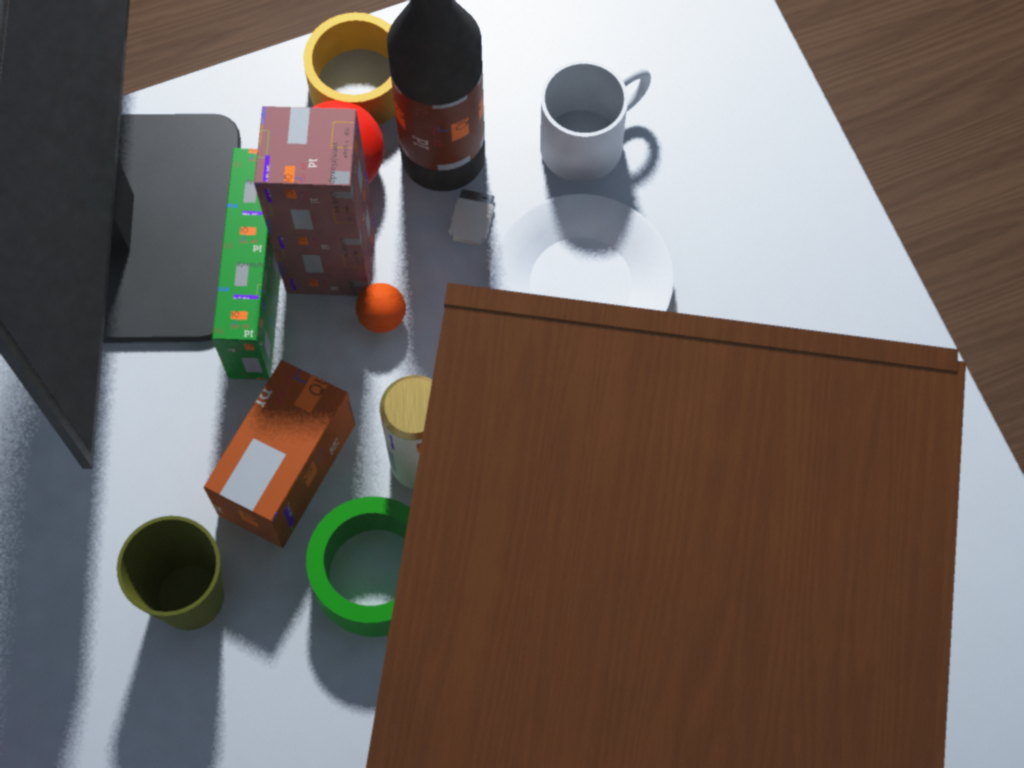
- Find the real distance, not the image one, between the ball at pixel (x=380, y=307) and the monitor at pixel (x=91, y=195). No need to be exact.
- 26cm.
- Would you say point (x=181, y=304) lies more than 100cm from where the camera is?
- Yep.
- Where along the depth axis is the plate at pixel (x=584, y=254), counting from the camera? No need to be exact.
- 154cm.
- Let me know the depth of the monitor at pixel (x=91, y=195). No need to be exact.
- 135cm.
